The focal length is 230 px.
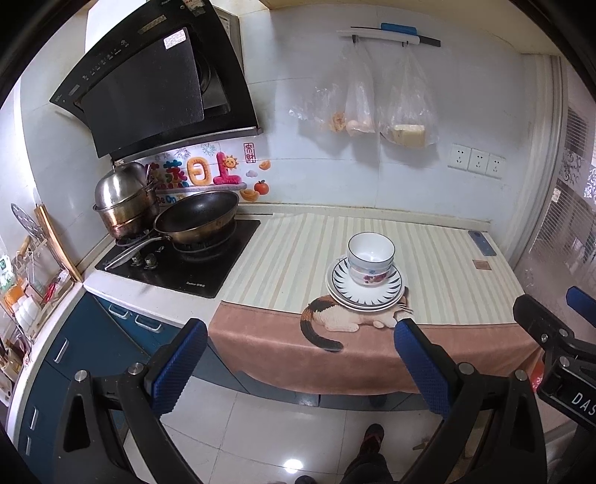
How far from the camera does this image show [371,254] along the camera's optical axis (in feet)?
1.88

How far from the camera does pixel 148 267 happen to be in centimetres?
70.5

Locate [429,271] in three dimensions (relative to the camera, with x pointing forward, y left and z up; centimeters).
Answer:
(62.4, -40.4, -5.7)

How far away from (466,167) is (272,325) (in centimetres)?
85.3

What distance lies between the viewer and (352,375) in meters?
0.49

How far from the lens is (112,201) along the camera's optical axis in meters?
0.65

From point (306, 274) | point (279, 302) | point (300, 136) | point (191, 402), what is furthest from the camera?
point (191, 402)

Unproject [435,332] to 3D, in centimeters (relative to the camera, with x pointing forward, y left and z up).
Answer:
(46.1, -33.2, -19.4)

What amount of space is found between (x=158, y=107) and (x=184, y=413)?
4.685 ft

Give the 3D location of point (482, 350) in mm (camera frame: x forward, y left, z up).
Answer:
(390, -451, -241)

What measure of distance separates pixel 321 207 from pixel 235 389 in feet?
3.12

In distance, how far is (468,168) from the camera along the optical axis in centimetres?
64.2

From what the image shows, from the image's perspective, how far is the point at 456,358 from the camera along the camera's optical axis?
410mm

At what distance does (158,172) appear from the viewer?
3.012 feet

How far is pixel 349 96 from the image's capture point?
0.55m

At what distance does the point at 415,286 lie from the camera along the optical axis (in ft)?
1.91

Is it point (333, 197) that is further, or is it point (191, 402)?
point (191, 402)

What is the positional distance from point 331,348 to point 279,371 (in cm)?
17.9

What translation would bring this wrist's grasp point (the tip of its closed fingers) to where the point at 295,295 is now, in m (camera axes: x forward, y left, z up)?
(0.464, 0.008, -0.079)

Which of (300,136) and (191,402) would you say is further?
(191,402)

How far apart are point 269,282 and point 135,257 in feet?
1.75

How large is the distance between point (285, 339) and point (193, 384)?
1.01 metres

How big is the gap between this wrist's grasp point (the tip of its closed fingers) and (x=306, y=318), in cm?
42.3

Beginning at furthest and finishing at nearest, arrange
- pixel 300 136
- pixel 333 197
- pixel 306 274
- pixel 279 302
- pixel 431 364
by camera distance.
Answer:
pixel 333 197 > pixel 300 136 > pixel 306 274 > pixel 279 302 > pixel 431 364

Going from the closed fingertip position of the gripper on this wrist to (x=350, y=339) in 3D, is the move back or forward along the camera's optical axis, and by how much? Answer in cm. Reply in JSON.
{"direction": "forward", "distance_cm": 34.9}

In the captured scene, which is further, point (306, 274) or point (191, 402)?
point (191, 402)

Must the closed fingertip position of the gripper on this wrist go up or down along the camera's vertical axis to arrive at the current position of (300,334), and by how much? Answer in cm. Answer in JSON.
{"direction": "down", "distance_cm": 15.3}
